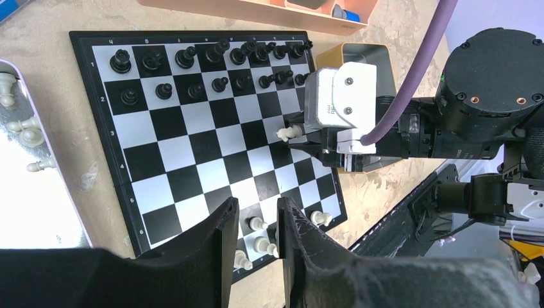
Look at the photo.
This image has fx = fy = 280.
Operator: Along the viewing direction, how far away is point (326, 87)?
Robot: Approx. 18.2 centimetres
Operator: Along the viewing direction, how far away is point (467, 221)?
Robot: Approx. 57.9 centimetres
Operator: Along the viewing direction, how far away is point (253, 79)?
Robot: Approx. 33.6 centimetres
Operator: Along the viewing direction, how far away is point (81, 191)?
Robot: Approx. 24.7 centimetres
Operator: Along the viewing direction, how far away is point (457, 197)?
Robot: Approx. 52.3 centimetres
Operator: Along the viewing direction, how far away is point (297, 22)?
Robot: Approx. 37.8 centimetres
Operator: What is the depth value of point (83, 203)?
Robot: Approx. 24.8 centimetres
